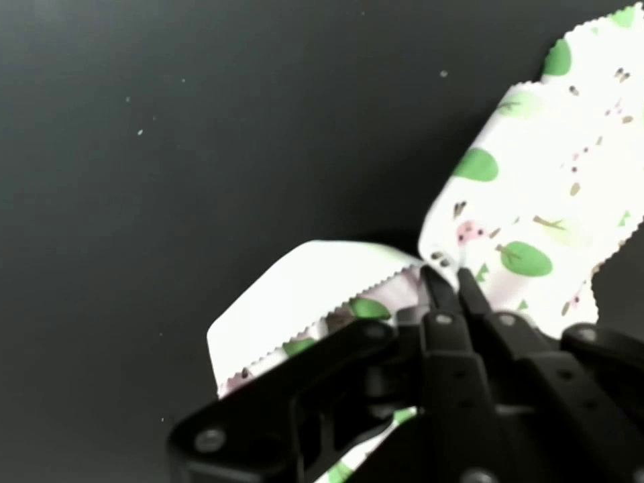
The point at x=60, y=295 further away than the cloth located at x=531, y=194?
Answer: Yes.
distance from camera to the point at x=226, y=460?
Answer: 83 mm.
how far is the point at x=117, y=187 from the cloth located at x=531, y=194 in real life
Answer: 167 mm.
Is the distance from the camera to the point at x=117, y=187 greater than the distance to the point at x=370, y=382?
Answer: Yes.
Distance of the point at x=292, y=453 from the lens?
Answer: 87 mm.
